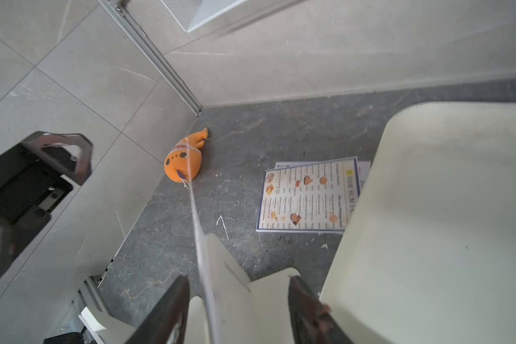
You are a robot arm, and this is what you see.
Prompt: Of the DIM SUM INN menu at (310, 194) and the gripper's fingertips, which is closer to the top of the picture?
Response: The DIM SUM INN menu at (310, 194)

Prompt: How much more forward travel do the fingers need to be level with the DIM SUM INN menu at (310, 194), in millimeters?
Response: Approximately 288 millimeters

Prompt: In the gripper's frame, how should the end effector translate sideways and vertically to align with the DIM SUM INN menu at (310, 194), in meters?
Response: Right 0.139 meters, then down 0.138 meters

